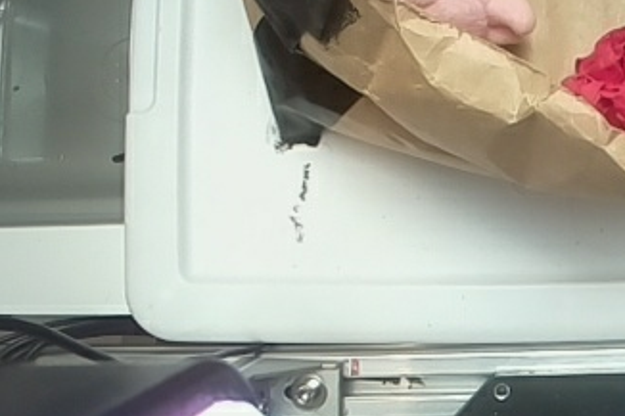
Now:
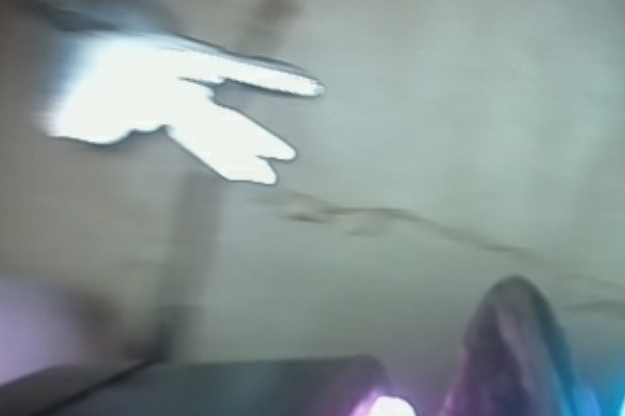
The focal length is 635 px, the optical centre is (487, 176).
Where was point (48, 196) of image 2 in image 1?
out of view
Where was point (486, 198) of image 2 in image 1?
out of view
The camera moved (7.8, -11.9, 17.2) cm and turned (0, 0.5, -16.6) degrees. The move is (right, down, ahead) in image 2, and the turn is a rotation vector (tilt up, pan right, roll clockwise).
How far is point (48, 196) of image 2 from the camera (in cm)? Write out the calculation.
Same point in image 1: out of view, so can't triangulate
Depth ≈ 13.3 cm
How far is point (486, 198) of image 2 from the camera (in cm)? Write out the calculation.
Same point in image 1: out of view, so can't triangulate
Depth ≈ 13.4 cm
